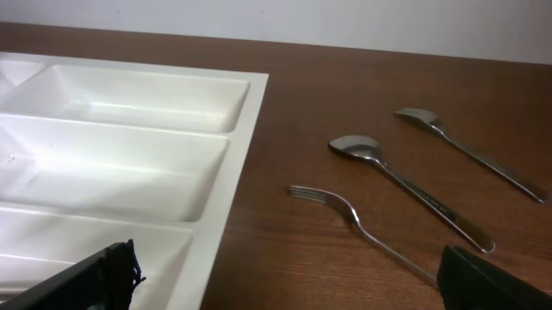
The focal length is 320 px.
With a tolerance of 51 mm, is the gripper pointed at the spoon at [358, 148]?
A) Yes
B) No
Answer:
B)
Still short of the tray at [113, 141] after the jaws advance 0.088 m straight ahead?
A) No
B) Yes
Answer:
B)
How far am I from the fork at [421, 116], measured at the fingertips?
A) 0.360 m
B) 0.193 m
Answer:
A)
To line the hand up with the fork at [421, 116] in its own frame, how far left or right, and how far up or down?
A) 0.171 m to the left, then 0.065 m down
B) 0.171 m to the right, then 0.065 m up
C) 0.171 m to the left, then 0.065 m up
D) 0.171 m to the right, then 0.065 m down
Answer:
D)
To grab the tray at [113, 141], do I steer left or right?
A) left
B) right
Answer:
A)
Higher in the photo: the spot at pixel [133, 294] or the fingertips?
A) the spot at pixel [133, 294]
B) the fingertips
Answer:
B)
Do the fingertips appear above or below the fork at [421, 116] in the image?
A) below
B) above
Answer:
A)
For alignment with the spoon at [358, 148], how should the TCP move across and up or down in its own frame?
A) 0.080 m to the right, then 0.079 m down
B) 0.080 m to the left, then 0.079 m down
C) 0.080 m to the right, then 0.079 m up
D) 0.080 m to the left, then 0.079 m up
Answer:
A)
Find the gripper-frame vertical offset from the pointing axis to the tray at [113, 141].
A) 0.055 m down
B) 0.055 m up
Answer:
A)
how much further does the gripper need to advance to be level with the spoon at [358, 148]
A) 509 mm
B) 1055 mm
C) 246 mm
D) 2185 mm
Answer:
C)
